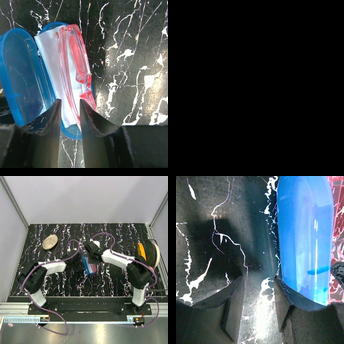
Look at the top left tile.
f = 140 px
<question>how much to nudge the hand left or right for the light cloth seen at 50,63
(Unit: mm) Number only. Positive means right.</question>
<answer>-24</answer>
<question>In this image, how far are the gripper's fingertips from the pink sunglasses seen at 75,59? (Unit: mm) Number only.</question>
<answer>51</answer>
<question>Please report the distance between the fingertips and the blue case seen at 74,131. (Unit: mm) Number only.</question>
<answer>78</answer>
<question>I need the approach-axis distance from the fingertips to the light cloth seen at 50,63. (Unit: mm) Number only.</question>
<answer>47</answer>
